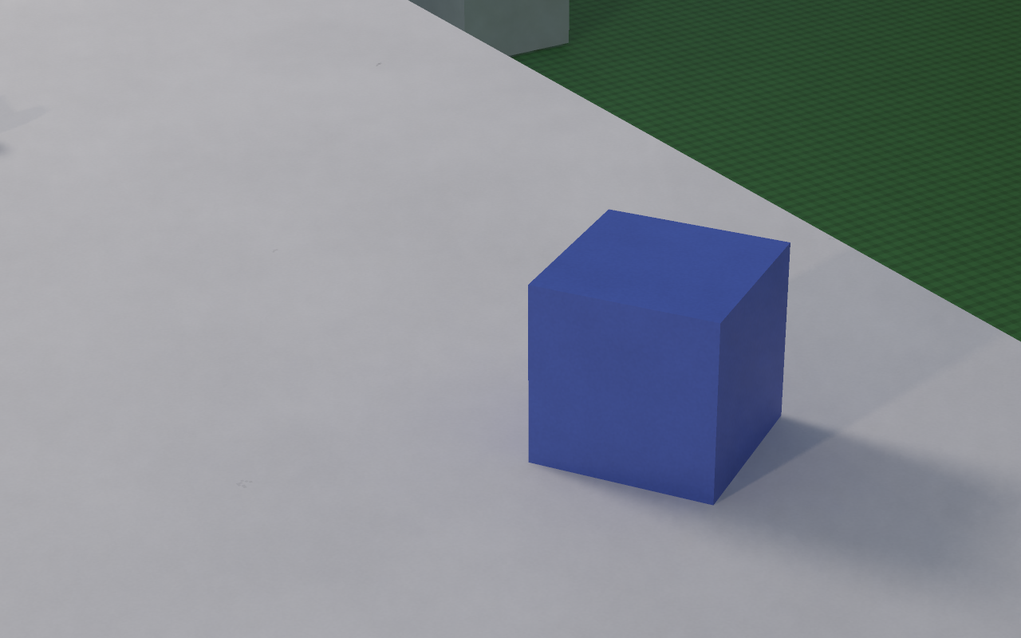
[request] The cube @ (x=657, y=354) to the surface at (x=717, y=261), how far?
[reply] roughly 0.031 meters
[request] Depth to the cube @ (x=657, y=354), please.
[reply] roughly 0.498 meters
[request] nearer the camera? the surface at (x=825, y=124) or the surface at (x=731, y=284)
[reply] the surface at (x=731, y=284)
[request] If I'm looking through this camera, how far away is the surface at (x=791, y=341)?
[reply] roughly 0.579 meters
